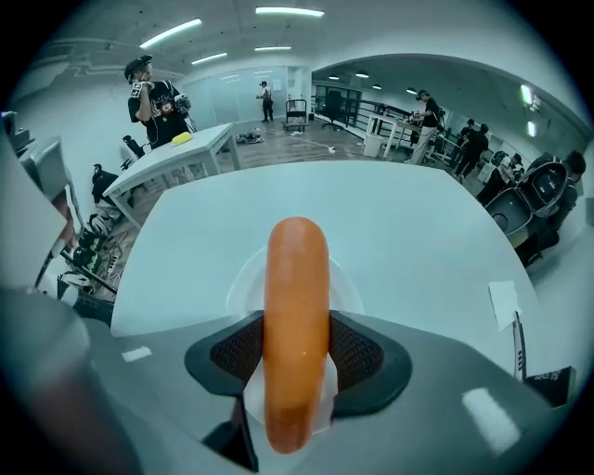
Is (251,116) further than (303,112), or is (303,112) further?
(251,116)

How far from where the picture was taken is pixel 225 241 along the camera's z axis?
0.624 ft

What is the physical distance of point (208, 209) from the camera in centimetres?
23.3

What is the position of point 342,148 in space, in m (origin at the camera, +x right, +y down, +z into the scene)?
(0.844, -1.674, 2.275)

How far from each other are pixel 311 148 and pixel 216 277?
2667 millimetres

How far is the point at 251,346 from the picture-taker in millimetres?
74

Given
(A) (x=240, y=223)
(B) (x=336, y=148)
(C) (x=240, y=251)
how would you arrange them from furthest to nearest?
1. (B) (x=336, y=148)
2. (A) (x=240, y=223)
3. (C) (x=240, y=251)

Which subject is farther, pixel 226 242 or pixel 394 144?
pixel 394 144

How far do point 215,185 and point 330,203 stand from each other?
0.829 ft

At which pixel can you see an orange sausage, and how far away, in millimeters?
(297,314), 82 millimeters

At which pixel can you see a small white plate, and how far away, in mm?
(243,278), 157 mm

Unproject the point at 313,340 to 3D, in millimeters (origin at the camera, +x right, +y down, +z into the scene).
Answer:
(11, 69, 82)

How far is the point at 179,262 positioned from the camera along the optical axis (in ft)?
0.559

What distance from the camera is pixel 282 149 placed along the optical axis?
86.91 inches

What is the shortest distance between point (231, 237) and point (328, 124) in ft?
14.407

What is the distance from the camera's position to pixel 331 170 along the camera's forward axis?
0.306 m

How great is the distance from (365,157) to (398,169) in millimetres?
2335

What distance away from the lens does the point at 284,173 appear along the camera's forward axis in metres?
0.293

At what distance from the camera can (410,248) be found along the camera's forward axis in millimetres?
179
